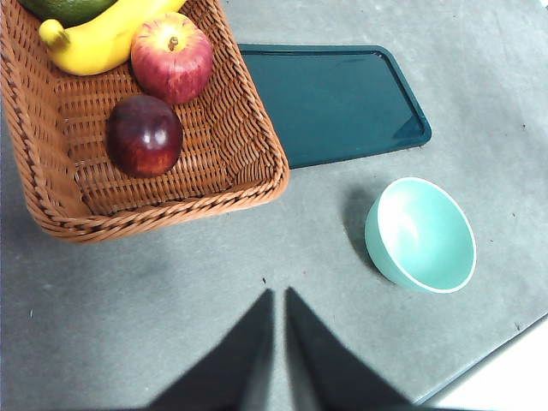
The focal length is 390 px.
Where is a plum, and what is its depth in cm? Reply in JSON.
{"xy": [145, 135], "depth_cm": 29.3}
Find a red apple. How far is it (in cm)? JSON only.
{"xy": [171, 56], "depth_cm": 32.5}
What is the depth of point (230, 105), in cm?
37.0
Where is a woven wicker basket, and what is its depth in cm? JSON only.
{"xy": [248, 145], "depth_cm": 35.9}
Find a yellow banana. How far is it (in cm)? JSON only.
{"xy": [103, 38], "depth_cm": 32.7}
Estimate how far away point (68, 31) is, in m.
0.301
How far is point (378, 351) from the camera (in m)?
0.376
